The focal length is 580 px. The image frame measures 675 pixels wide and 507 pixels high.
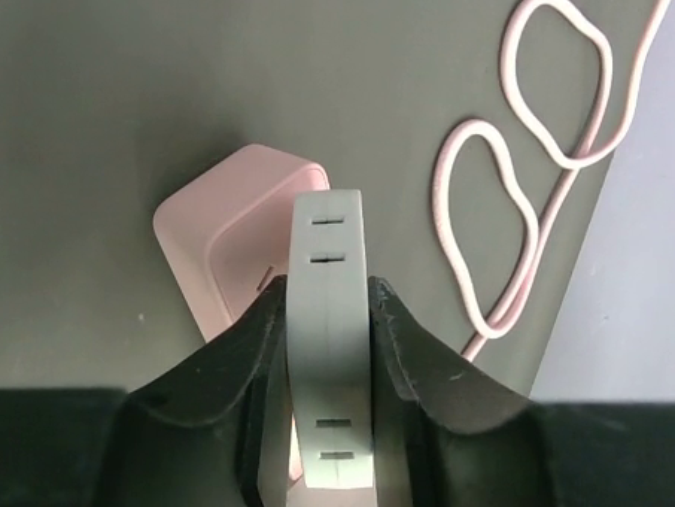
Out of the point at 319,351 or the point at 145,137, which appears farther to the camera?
the point at 145,137

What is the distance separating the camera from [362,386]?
11.6 centimetres

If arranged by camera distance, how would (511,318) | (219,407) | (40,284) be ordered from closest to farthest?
(219,407), (40,284), (511,318)

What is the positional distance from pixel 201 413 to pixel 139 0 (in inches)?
4.16

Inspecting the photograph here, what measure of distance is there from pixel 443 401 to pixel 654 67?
1.857ft

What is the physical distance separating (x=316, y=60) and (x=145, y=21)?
2.51 inches

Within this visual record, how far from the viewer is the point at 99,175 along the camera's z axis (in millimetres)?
140

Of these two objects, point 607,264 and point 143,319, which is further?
point 607,264

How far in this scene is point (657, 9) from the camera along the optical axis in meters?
0.318

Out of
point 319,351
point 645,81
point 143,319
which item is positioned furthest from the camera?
point 645,81

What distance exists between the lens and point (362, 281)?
12.0 cm

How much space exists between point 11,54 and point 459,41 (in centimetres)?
18.6

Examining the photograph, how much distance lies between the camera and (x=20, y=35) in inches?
4.52

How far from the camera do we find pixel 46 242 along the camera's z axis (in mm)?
136

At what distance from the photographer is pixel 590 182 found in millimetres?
475

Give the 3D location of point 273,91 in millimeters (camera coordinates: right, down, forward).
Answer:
(-20, -49, 175)

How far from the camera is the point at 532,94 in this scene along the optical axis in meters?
0.325

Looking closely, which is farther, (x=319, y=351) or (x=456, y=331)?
(x=456, y=331)

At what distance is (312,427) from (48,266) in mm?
74

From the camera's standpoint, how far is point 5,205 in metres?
0.125

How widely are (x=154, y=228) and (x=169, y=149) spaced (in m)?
0.022

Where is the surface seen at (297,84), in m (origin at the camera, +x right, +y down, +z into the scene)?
(-0.013, -0.054, 0.181)

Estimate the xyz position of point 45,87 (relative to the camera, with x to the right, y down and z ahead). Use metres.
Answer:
(-0.064, -0.036, 0.123)
